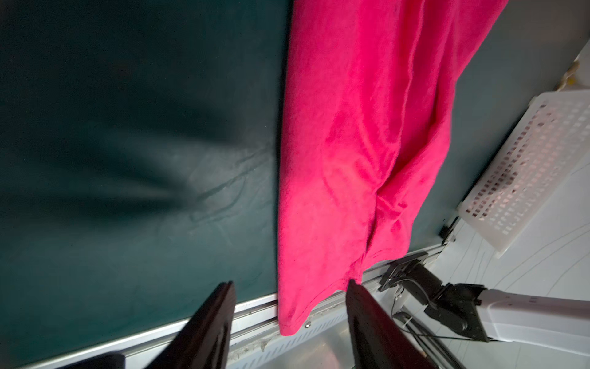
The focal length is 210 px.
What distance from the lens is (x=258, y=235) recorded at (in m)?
0.152

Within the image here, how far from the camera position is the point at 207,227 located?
0.124 m

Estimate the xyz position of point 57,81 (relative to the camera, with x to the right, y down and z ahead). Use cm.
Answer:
(-7.5, -3.0, 6.6)

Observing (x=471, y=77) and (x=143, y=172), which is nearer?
(x=143, y=172)

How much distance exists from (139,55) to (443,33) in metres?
0.183

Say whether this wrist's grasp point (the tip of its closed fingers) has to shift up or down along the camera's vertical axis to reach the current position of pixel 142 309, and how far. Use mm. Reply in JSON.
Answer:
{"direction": "down", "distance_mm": 24}

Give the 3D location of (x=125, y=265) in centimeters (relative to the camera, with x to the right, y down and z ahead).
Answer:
(-8.7, 4.2, 10.7)

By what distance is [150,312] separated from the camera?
13.0 centimetres

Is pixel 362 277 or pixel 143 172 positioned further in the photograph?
pixel 362 277

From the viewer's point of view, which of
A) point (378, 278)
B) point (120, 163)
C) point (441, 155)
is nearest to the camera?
point (120, 163)

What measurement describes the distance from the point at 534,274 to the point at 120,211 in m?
0.830

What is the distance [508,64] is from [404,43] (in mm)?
236

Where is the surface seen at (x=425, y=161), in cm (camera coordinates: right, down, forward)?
(13.0, -1.7, 20.1)

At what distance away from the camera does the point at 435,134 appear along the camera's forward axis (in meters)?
0.185

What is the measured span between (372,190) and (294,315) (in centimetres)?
14.8

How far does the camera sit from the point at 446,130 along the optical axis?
193 mm

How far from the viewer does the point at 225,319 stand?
8.1cm

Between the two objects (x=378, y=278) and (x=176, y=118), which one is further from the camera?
(x=378, y=278)

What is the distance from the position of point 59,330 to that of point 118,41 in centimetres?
13.4

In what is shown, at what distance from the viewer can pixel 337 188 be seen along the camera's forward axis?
0.565 feet

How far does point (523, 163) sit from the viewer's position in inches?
15.98

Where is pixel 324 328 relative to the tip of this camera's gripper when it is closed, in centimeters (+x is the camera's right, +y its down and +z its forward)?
(5.4, 18.0, 24.6)

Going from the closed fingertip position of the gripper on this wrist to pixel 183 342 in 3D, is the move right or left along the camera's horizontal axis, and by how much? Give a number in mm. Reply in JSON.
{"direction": "left", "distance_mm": 33}

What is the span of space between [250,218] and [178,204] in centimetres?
4.6

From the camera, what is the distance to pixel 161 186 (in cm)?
9.8

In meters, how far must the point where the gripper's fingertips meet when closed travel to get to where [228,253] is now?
0.066

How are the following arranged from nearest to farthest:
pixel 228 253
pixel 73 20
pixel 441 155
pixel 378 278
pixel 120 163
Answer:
1. pixel 73 20
2. pixel 120 163
3. pixel 228 253
4. pixel 441 155
5. pixel 378 278
